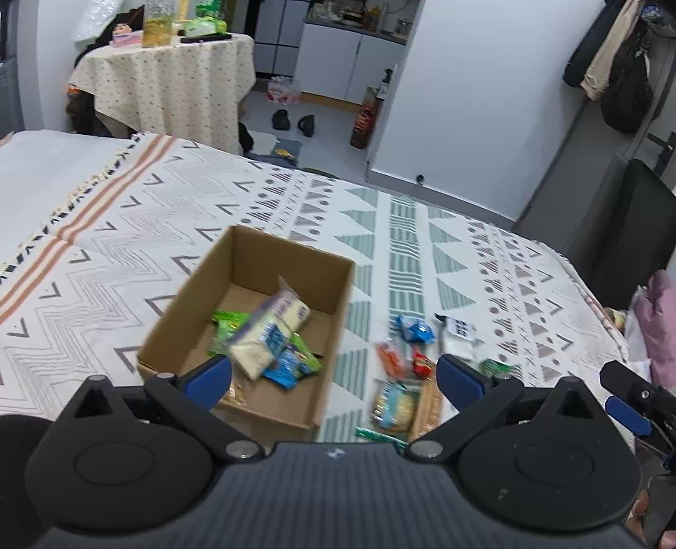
* **lens-to-surface at (222, 347) distance (centimeters):** 29.3
* **the surface at (594, 179) distance from the surface at (280, 269) (centimeters):** 142.3
* **the surface at (360, 82) or the surface at (280, 269) in front:** surface at (280, 269)
